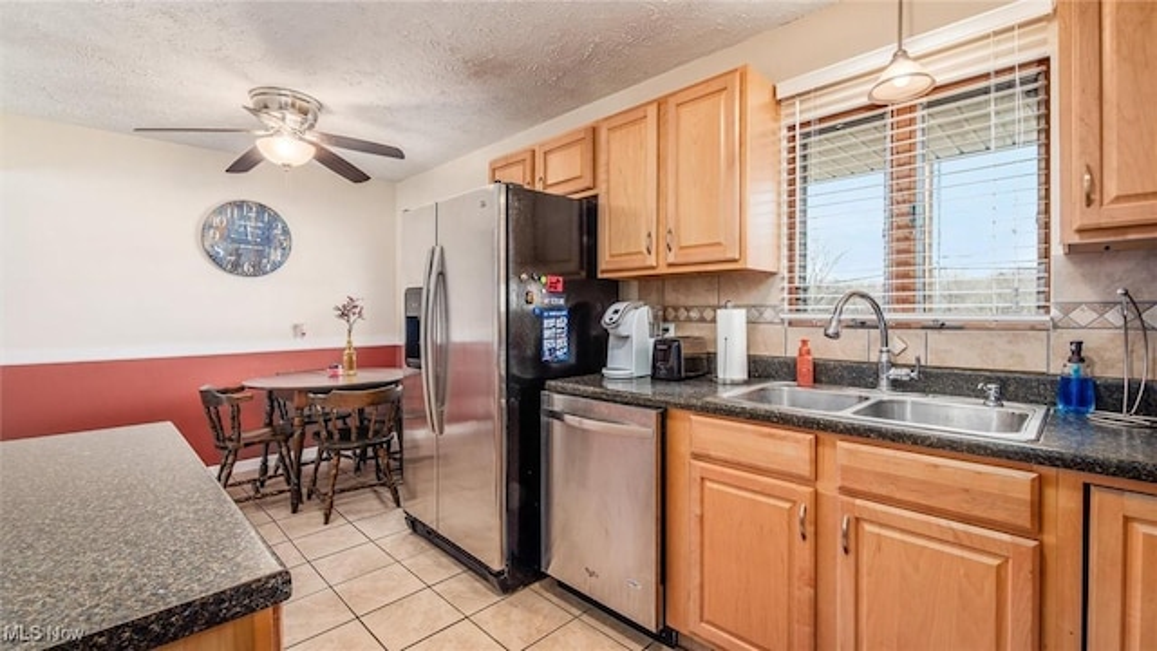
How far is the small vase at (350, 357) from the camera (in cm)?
369.1
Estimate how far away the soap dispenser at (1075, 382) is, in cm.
149.9
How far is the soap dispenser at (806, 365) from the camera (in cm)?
205.1
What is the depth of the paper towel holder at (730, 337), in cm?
215.8
